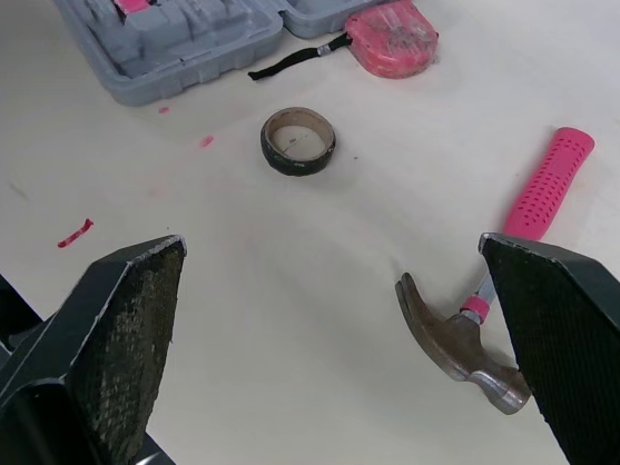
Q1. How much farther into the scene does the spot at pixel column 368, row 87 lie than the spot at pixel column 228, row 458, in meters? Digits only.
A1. 0.112

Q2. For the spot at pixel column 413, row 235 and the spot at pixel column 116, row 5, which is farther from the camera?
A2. spot at pixel column 116, row 5

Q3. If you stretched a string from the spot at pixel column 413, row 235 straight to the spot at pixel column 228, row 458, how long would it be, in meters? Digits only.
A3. 0.141

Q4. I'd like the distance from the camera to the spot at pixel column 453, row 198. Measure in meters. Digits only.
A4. 0.253

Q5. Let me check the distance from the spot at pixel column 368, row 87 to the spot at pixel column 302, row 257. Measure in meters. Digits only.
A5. 0.132

